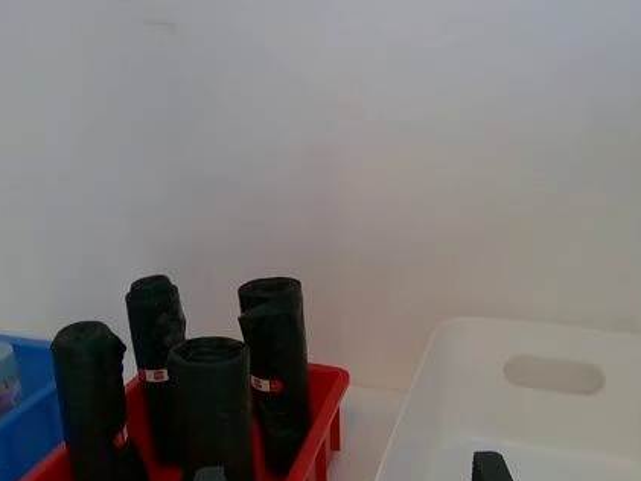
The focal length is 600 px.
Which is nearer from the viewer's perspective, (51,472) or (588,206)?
(51,472)

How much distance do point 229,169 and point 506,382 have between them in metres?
0.32

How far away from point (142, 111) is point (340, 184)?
0.689 feet

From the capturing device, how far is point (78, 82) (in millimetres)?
612

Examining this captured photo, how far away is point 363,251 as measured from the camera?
573mm

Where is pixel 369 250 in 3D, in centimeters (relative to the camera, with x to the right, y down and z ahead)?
(4.7, 1.0, 57.1)

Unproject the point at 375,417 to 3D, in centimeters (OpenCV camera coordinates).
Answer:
(5.2, 16.9, 55.9)

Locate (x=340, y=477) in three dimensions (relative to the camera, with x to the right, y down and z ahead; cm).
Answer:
(1.6, 19.5, 47.8)

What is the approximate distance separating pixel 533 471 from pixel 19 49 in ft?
2.05

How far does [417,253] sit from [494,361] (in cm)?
12.3

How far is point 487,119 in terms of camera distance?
50.4 centimetres

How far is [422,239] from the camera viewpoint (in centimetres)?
55.2

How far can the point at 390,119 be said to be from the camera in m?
0.53

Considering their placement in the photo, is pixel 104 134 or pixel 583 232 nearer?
pixel 583 232

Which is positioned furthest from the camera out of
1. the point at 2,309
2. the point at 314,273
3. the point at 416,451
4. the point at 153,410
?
the point at 2,309

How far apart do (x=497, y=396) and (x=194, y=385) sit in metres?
0.28

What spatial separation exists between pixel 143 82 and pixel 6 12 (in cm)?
15.8

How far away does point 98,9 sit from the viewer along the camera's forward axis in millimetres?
584

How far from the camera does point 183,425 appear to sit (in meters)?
0.35

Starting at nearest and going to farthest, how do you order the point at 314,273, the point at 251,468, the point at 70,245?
the point at 251,468
the point at 314,273
the point at 70,245

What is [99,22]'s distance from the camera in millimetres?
587

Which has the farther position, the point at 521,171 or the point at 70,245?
the point at 70,245

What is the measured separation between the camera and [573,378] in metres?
0.48
